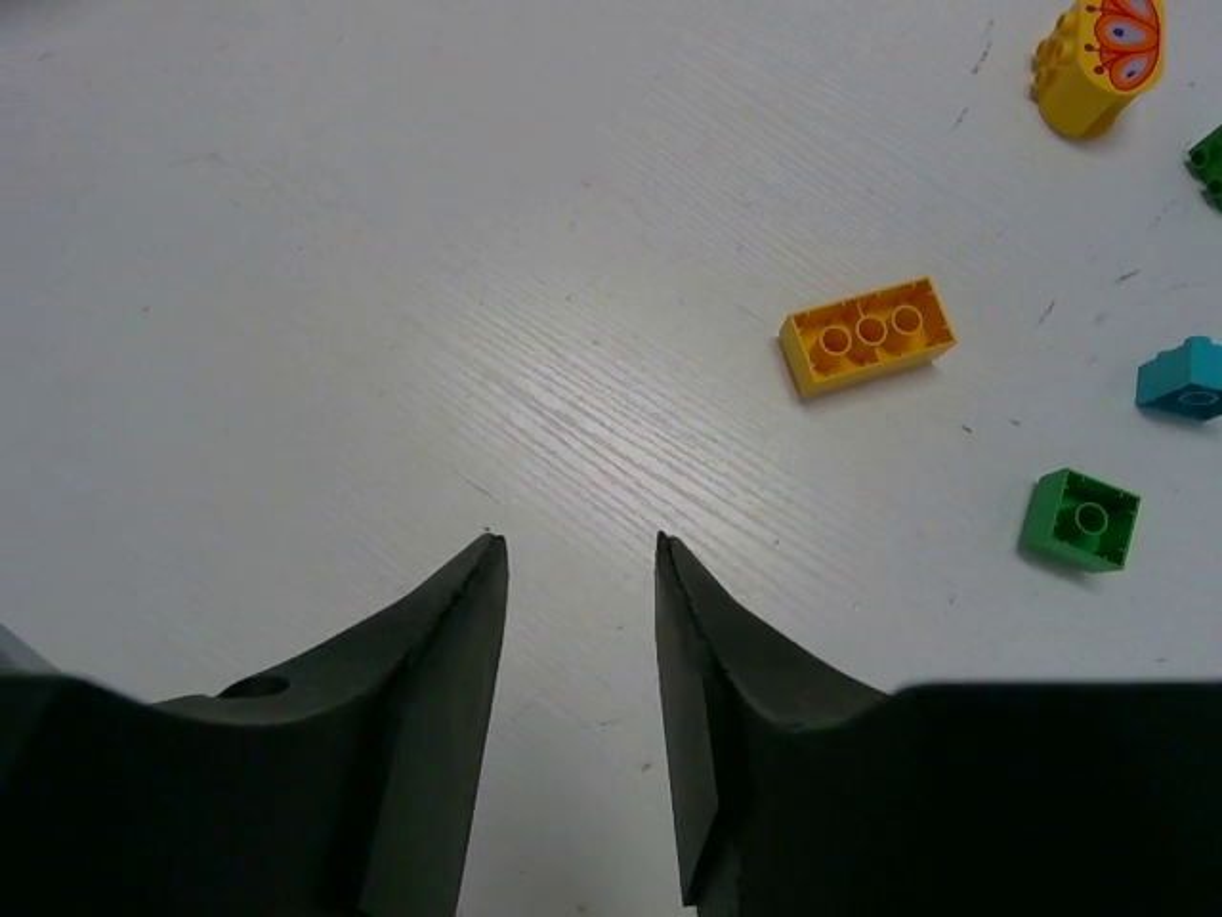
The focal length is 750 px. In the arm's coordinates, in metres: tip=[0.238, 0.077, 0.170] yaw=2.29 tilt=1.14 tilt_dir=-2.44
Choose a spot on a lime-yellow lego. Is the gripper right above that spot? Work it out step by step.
Lime-yellow lego: pixel (871, 335)
Spot straight below the gripper: (585, 609)
Offset right in the picture ≈ 0.119 m
Offset up in the picture ≈ 0.114 m
Picture right, in the arm's axes = (cos(yaw), sin(yaw)) = (cos(2.29), sin(2.29)) = (-0.659, 0.752)
Picture up, in the arm's axes = (-sin(yaw), cos(yaw)) = (-0.752, -0.659)
Move = offset right × picture right + offset up × picture up = 0.119 × (-0.659, 0.752) + 0.114 × (-0.752, -0.659) = (-0.164, 0.014) m
New position = tip + move = (0.238, 0.077) + (-0.164, 0.014) = (0.074, 0.091) m
Distance to move = √((-0.164)² + 0.014²) = 0.165 m
Lined up (within 0.02 m)? 0.165 ≥ 0.02, so no
